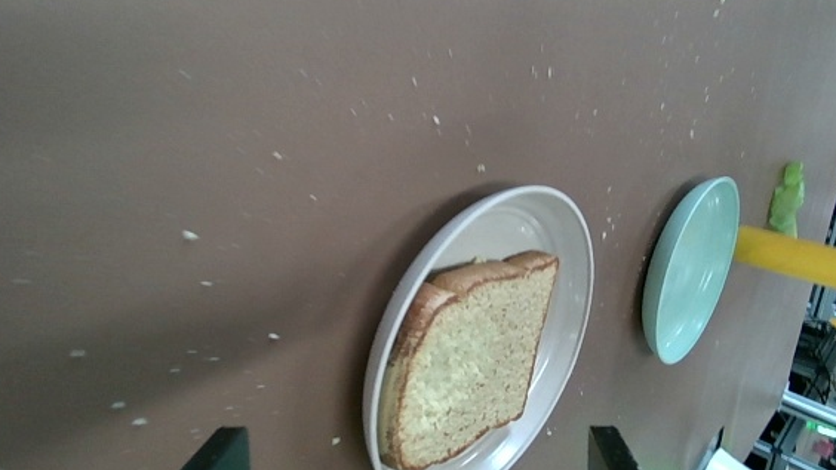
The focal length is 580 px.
Q: What planar move lines the claw up with the plate at (516, 221), no forward motion? In centimetres, please. Roughly is fine.
A: 5 to the right, 5 up
Q: How far must the arm move sideways so the gripper is aligned with the slice? In centimetres, please. Roughly is fine.
A: 1 to the right
Q: distance camera the plate at (516, 221)
In centimetres, please. Roughly is fine. Number only.
A: 35
Q: In the direction the gripper is pointing, how far off is the slice? In centimetres, please. Roughly is fine. Number only.
A: 14
